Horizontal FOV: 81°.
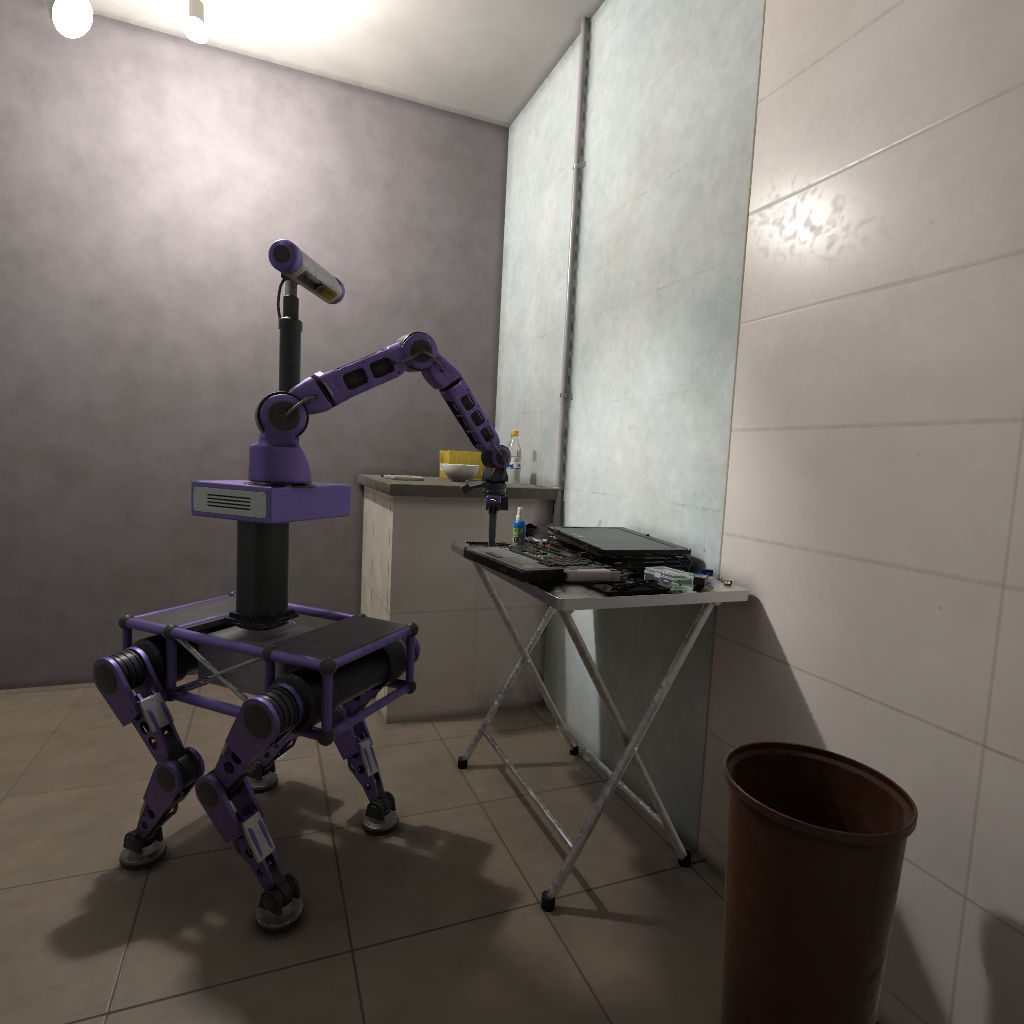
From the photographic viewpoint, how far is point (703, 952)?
1.202 metres

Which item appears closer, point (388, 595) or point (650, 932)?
point (650, 932)

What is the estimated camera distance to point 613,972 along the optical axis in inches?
45.02

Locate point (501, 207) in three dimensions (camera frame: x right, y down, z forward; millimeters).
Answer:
(-49, -1429, 2814)

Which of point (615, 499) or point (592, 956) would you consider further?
point (615, 499)

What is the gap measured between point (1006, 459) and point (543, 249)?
1.915 meters

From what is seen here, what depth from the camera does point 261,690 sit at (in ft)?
4.317

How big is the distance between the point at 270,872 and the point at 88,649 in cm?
165.7

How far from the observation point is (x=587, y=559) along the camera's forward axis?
148.5 centimetres

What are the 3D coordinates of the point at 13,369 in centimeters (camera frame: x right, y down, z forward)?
(-182.1, -52.1, 219.0)

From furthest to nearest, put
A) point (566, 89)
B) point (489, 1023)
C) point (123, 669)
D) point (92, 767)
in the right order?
point (566, 89) → point (92, 767) → point (123, 669) → point (489, 1023)

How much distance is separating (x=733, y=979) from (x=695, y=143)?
5.895 ft

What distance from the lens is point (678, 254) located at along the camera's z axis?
63.73 inches

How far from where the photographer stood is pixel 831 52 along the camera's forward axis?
118.3 centimetres

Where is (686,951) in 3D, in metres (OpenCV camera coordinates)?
(0.350, 0.881, 1.202)

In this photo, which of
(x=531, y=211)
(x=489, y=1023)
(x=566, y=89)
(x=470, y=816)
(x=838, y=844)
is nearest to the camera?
(x=838, y=844)

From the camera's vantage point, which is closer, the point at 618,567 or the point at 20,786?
the point at 618,567

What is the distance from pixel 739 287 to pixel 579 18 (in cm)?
139.8

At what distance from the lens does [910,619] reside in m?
1.023

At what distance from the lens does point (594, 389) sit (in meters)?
2.027

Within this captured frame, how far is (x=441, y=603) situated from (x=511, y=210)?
182.5 centimetres

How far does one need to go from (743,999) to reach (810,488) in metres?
0.877

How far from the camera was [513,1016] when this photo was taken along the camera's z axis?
3.422 ft
